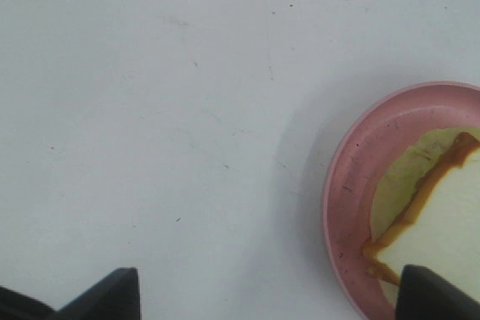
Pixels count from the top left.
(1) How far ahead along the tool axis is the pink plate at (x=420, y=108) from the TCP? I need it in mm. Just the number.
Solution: 244
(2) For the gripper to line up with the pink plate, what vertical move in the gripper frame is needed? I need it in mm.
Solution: up by 9
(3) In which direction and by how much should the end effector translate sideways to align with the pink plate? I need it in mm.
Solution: right by 129
